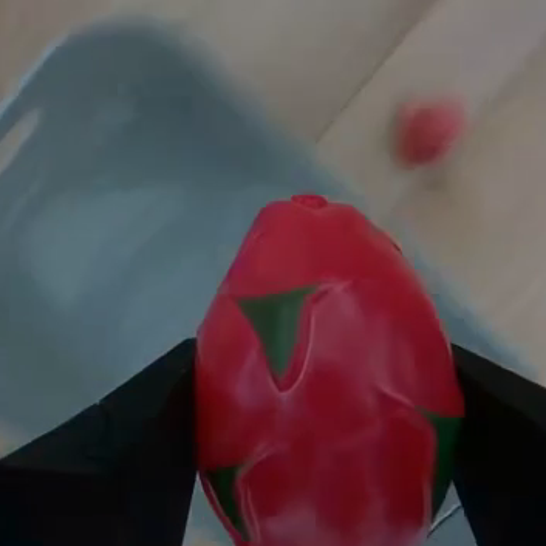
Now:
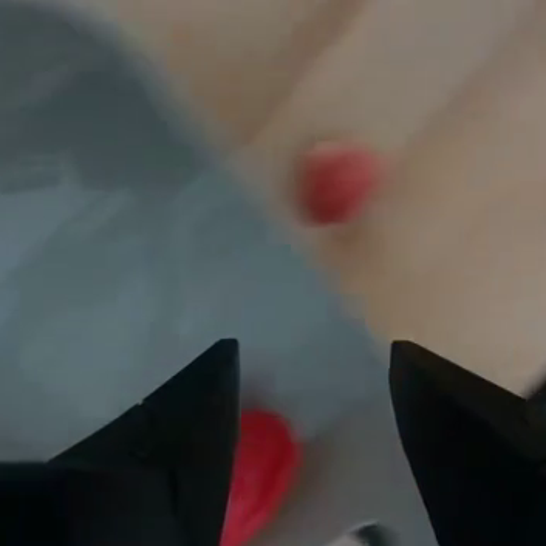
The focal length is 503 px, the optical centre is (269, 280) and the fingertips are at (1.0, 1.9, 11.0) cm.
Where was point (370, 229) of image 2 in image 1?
[454, 174]
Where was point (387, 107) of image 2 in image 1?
[469, 71]
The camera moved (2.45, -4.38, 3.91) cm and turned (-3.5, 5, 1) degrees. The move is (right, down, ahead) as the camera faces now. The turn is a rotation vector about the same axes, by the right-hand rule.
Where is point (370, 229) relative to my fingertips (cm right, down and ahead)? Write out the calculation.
Same point in image 1: (454, 174)
Lens distortion: small
With the camera's turn undone = (454, 174) rotated by (3.5, -5, -1) degrees = (406, 142)
Parallax in y = 142 - 229 = -87 px
Pixels from centre = 142 - 280 = -138 px
Depth = (focal length * move down - pixels from centre * move ahead) / parallax = (503 * (-4.38) - (-138) * 3.91) / (-87) = (-2203.14 - (-539.58)) / (-87) = -1663.56 / (-87) = 19.1 cm
Right of the camera = (x - centre x) * depth / focal length = (370 - 269) * 19.1 / 503 = 3.8 cm
Down from the camera = (y - centre y) * depth / focal length = (229 - 280) * 19.1 / 503 = -1.9 cm
From the fingertips = (right, down, depth) - fingertips = (3.8, -1.9, 19.1) - (1.0, 1.9, 11.0) = (2.8, -3.8, 8.1) cm
Would the fingertips close on that exact spot? no
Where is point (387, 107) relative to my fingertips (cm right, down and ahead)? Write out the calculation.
Same point in image 1: (469, 71)
Lens distortion: small
With the camera's turn undone = (469, 71) rotated by (3.5, -5, -1) degrees = (421, 38)
Parallax in y = 38 - 107 = -69 px
Pixels from centre = 38 - 280 = -242 px
Depth = (focal length * move down - pixels from centre * move ahead) / parallax = (503 * (-4.38) - (-242) * 3.91) / (-69) = (-2203.14 - (-946.22)) / (-69) = -1256.92 / (-69) = 18.2 cm
Right of the camera = (x - centre x) * depth / focal length = (387 - 269) * 18.2 / 503 = 4.3 cm
Down from the camera = (y - centre y) * depth / focal length = (107 - 280) * 18.2 / 503 = -6.3 cm
From the fingertips = (right, down, depth) - fingertips = (4.3, -6.3, 18.2) - (1.0, 1.9, 11.0) = (3.3, -8.2, 7.2) cm
Would the fingertips close on that exact spot? no
